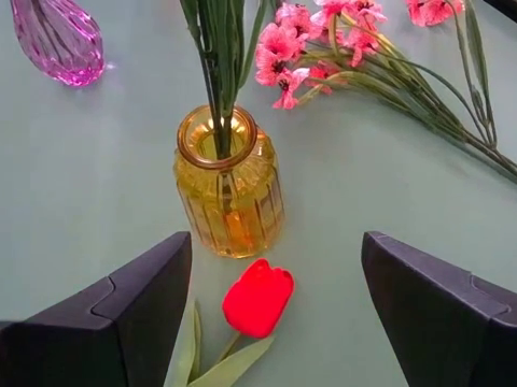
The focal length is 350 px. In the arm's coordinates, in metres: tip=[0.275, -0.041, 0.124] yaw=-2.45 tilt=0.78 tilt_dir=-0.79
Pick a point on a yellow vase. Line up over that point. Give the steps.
Yellow vase: pixel (229, 194)
Going straight down, the gripper lands at: (285, 297)
Error right in the image ≈ -0.027 m
Error up in the image ≈ 0.043 m
Image right, in the arm's axes = (cos(yaw), sin(yaw)) = (cos(-2.45), sin(-2.45)) = (-0.770, -0.638)
Image up, in the arm's axes = (-sin(yaw), cos(yaw)) = (0.638, -0.770)
Move = error right * image right + error up * image up = -0.027 * (-0.770, -0.638) + 0.043 * (0.638, -0.770) = (0.048, -0.016) m
New position = tip + move = (0.275, -0.041) + (0.048, -0.016) = (0.323, -0.057) m
Distance to move = sqrt(0.048^2 + (-0.016)^2) = 0.051 m
Lined up already (within 0.02 m)? 0.051 >= 0.02, so no
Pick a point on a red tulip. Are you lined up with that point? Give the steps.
Red tulip: pixel (256, 298)
Going straight down, the gripper lands at: (285, 297)
Error right in the image ≈ -0.018 m
Error up in the image ≈ 0.000 m
Image right, in the arm's axes = (cos(yaw), sin(yaw)) = (cos(-2.45), sin(-2.45)) = (-0.770, -0.638)
Image up, in the arm's axes = (-sin(yaw), cos(yaw)) = (0.638, -0.770)
Move = error right * image right + error up * image up = -0.018 * (-0.770, -0.638) + 0.000 * (0.638, -0.770) = (0.014, 0.011) m
New position = tip + move = (0.275, -0.041) + (0.014, 0.011) = (0.289, -0.030) m
Distance to move = sqrt(0.014^2 + 0.011^2) = 0.018 m
Lined up (within 0.02 m)? 0.018 < 0.02, so yes
